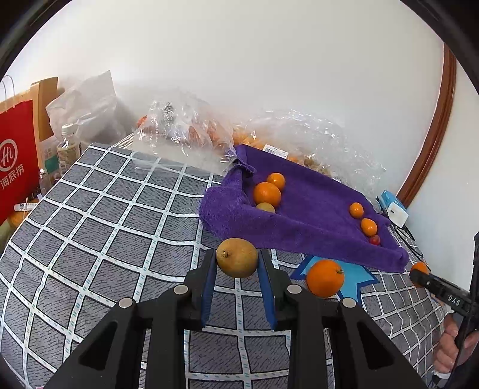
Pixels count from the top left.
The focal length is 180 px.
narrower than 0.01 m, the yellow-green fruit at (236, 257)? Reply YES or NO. NO
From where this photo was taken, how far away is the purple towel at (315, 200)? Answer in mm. 327 mm, roughly.
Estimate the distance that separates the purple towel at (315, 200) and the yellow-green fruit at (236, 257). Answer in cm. The distance is about 26.8 cm.
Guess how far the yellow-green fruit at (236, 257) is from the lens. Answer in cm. Estimated at 10.7 cm.
